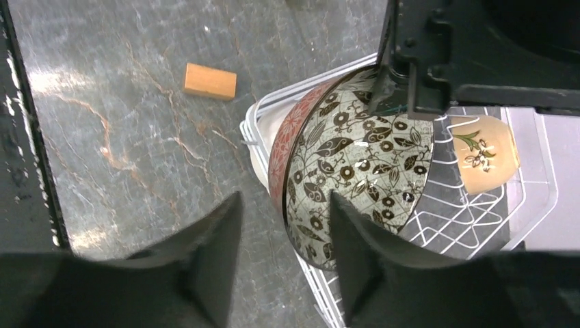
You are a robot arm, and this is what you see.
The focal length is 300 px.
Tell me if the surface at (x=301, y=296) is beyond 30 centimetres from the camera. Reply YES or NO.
YES.
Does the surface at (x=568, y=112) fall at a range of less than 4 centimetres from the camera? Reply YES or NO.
NO.
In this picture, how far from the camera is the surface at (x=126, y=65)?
The surface at (x=126, y=65) sits about 28.1 centimetres away.
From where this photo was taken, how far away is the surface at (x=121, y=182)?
That's 28.3 centimetres.
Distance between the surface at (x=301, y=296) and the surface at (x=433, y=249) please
It's about 25.3 centimetres.
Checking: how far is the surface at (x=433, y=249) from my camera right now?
49.1 centimetres from the camera.
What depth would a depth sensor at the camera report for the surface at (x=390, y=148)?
20.1 centimetres.
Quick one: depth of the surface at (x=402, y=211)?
I'd estimate 20.2 centimetres.
